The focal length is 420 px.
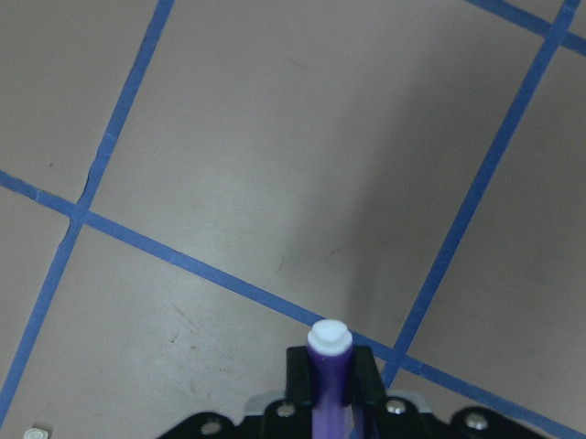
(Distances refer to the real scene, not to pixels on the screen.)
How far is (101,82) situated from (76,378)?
8.24 inches

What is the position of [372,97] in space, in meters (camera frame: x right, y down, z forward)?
(0.051, -0.082, 0.281)

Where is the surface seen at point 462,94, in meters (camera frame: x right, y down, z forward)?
(0.110, -0.083, 0.279)

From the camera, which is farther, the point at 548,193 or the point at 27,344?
the point at 27,344

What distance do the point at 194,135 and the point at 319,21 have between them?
0.365ft

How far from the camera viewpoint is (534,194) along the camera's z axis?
28.3cm

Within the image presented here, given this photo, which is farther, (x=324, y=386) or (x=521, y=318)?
(x=521, y=318)

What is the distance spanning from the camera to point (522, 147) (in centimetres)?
28.1

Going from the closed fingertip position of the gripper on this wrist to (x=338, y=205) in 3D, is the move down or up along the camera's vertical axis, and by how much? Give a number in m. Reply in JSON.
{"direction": "up", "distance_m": 0.068}

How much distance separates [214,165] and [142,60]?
85 millimetres

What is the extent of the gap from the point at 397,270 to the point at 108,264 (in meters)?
0.201

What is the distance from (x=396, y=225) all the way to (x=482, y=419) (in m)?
0.190

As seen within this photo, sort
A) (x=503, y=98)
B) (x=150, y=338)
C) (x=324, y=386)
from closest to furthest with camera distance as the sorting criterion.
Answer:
(x=324, y=386), (x=503, y=98), (x=150, y=338)

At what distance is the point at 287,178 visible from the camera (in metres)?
0.288

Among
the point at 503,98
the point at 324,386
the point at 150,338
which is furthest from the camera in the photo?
the point at 150,338

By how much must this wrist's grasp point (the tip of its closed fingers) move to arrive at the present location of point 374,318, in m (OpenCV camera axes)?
(0.042, 0.010, 0.134)

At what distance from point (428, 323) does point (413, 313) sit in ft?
0.041

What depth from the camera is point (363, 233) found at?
28.9 centimetres

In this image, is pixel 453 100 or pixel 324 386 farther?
pixel 453 100

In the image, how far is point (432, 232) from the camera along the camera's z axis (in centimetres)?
28.8

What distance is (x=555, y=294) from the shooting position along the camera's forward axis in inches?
11.37

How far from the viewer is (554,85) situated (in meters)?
0.276

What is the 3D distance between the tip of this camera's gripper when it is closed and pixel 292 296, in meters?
0.136

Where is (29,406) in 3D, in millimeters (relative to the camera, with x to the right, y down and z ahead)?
(-194, 135, 308)

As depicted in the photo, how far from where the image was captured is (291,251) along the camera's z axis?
29.2 centimetres

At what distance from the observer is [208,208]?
0.955ft

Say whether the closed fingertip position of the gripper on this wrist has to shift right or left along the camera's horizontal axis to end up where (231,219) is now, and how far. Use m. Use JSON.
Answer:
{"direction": "left", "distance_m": 0.057}
